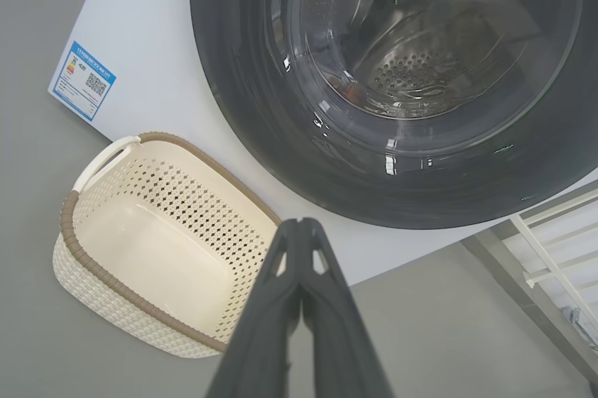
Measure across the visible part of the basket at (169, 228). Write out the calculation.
True size ~ 23.2 cm
Opposite edges: (116, 326), (208, 157)
Size in the image = sqrt((208 - 116)**2 + (326 - 157)**2) = 192 px
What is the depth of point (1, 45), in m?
0.489
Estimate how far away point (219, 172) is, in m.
0.499
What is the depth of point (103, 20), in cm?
40.3
